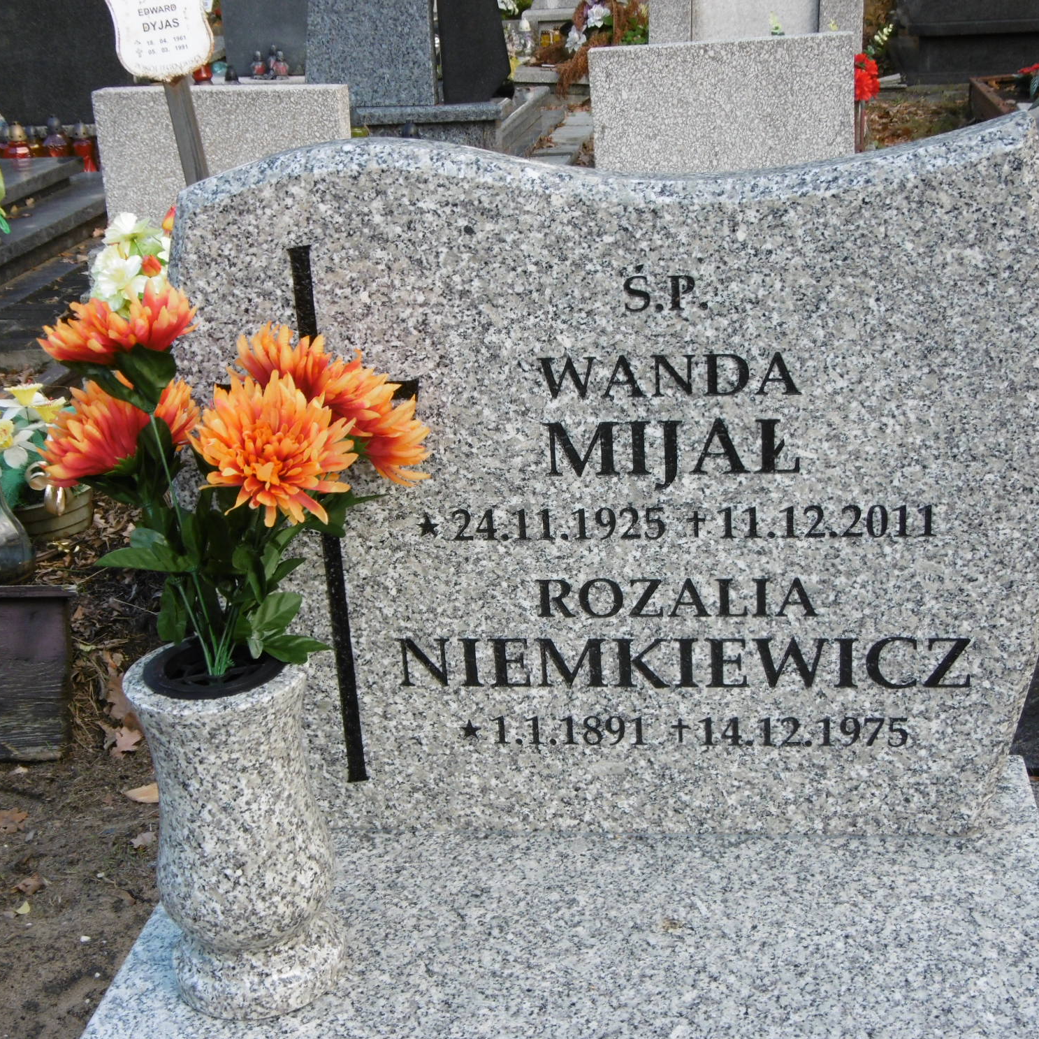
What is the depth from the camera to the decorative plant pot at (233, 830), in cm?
149.3
